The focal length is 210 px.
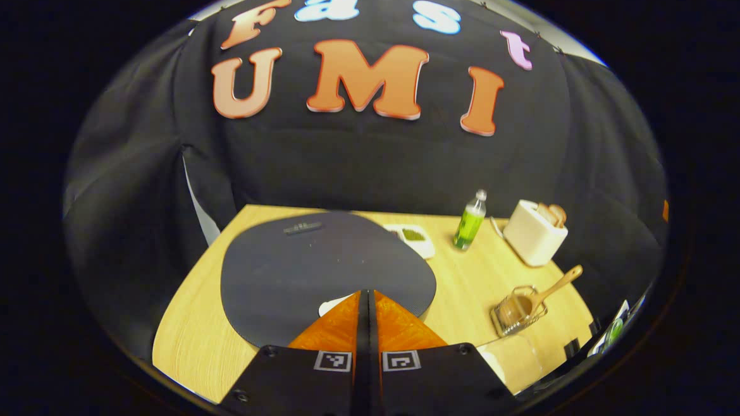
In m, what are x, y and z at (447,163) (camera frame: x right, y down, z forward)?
(0.285, -0.186, 0.689)

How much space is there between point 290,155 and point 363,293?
64.9 cm

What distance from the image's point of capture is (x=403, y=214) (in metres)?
0.807

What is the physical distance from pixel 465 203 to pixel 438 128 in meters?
0.376

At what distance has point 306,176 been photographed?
2.314 ft

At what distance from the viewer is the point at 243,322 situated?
113 mm

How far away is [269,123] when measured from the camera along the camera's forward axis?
58.2 centimetres

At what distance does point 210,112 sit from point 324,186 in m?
0.628

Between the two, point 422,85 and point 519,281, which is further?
point 422,85

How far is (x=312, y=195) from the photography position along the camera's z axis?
75.0 cm

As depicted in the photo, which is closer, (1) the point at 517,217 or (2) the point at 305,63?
(2) the point at 305,63

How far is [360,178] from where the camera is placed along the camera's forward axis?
71.0 centimetres

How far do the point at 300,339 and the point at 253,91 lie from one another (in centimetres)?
76.8

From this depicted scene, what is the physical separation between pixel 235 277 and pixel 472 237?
0.577 m

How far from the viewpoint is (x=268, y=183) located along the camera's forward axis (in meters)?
0.736

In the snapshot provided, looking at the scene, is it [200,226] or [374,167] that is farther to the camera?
[200,226]

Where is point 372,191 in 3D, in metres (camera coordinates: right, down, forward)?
(0.011, -0.070, 0.743)

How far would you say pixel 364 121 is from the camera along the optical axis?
59.1 cm

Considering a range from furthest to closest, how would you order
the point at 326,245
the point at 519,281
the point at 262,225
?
1. the point at 519,281
2. the point at 262,225
3. the point at 326,245

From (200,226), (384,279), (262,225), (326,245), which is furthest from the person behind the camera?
(200,226)

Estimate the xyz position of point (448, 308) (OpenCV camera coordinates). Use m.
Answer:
(0.169, 0.242, 0.358)

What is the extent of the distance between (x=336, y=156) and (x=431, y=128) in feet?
1.115

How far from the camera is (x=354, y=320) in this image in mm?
101
